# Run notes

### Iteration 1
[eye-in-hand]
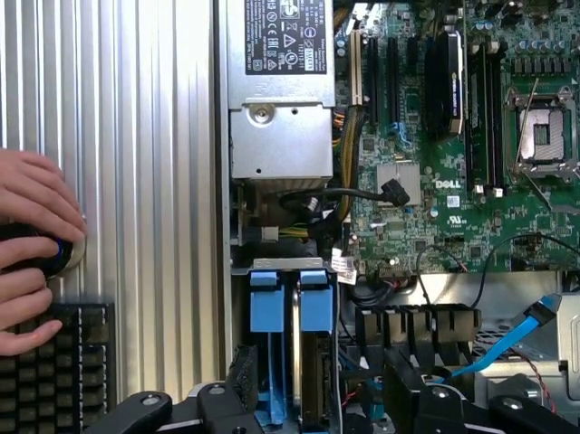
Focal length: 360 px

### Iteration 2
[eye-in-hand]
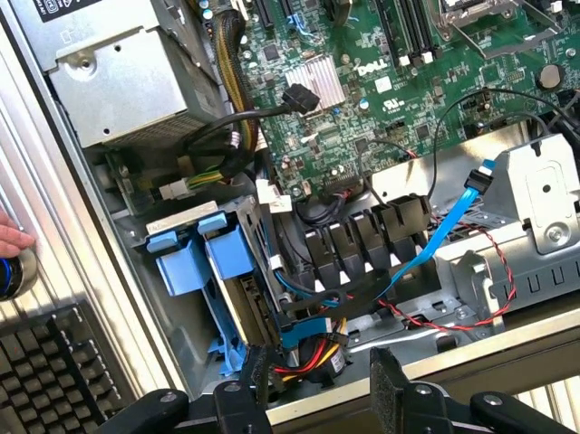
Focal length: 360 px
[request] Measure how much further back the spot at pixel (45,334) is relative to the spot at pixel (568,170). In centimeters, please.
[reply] 9.3 centimetres
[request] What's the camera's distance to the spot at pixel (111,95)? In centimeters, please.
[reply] 19.0 centimetres
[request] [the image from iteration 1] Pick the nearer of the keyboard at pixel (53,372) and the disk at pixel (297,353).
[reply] the disk
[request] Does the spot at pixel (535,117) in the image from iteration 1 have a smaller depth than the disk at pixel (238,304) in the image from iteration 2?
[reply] no
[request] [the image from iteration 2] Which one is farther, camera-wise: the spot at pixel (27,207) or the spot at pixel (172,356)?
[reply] the spot at pixel (27,207)
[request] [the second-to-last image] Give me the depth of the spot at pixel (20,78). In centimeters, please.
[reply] 38.5 centimetres
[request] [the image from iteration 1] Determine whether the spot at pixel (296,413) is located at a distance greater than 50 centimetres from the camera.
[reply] no
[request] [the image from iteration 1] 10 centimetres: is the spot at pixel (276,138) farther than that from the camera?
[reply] yes
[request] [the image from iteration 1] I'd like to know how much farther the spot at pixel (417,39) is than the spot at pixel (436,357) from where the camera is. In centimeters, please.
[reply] 7.9 centimetres
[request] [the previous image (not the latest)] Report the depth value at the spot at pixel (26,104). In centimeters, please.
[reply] 38.5 centimetres
